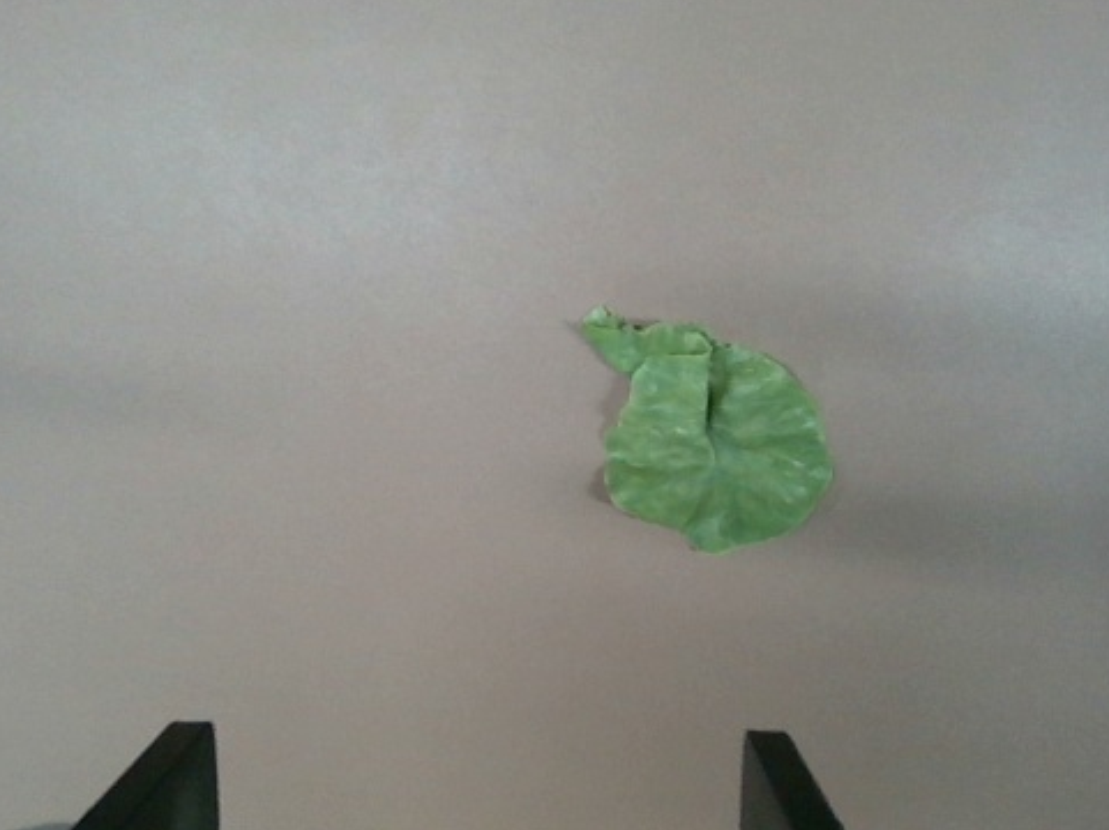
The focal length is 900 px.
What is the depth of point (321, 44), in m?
0.432
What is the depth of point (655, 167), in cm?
43.4
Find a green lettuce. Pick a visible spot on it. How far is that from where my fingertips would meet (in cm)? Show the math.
Where the fingertips would meet: at (481, 774), depth ≈ 16.4 cm
Green lettuce: at (718, 443), depth ≈ 45.1 cm
Ahead = object depth − fingertip depth = 45.1 − 16.4 = 28.7 cm
Right of the fingertips ≈ 10.1 cm
Down from the fingertips ≈ -5.9 cm
Distance = √(ahead² + right² + down²) = √(28.7² + 10.1² + (-5.9)²) = 31.0 cm
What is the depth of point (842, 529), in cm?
46.6
